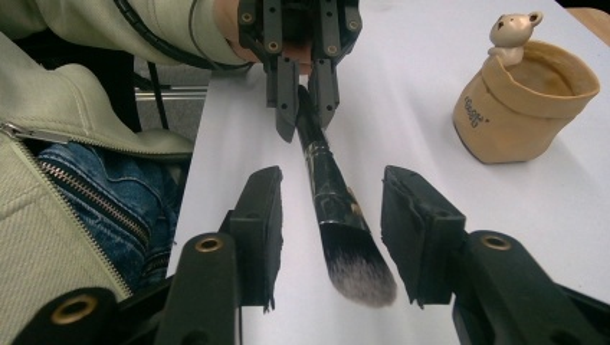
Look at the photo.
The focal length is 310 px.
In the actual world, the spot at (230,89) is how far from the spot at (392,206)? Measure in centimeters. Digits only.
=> 27.4
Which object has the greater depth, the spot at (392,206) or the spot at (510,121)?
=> spot at (510,121)
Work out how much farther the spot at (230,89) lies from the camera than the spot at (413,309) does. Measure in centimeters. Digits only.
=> 12.8
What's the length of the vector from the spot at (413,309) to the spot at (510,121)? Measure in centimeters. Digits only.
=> 15.9
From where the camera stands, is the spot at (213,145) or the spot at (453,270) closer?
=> spot at (453,270)
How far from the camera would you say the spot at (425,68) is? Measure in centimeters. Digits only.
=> 35.9
